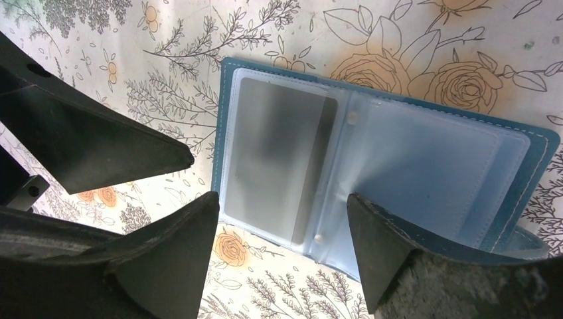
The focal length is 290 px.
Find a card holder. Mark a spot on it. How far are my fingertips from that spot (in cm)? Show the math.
Where the fingertips would meet: pixel (282, 198), depth ~ 14.9 cm
Card holder: pixel (323, 139), depth ~ 15.0 cm
Ahead = object depth - fingertip depth = 15.0 - 14.9 = 0.1 cm
Right of the fingertips ~ 2.1 cm
Down from the fingertips ~ -3.1 cm
Distance = sqrt(ahead**2 + right**2 + down**2) = sqrt(0.1**2 + 2.1**2 + (-3.1)**2) = 3.7 cm
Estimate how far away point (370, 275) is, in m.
0.111
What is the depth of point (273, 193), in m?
0.174
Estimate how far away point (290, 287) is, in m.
0.190
